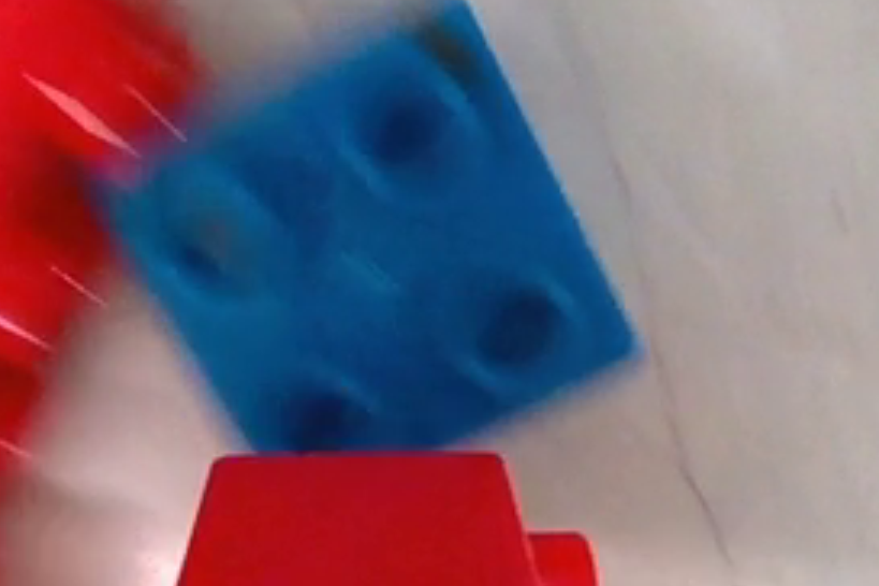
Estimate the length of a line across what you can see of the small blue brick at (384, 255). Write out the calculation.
Real span ≈ 3.1 cm
Opposite edges: (190, 353), (553, 171)
Apparent span = sqrt((553 - 190)^2 + (353 - 171)^2) = 406 px
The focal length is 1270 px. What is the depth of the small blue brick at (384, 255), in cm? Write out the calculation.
Distance = focal length * real span / apparent span = 1270 * 3.1 / 406 = 9.7 cm
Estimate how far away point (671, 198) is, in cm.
11.3
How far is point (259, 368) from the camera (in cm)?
9.9
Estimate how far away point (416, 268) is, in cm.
9.6
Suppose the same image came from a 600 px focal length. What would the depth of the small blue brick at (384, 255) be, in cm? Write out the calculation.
Distance = focal length * real span / apparent span = 600 * 3.1 / 406 = 4.6 cm
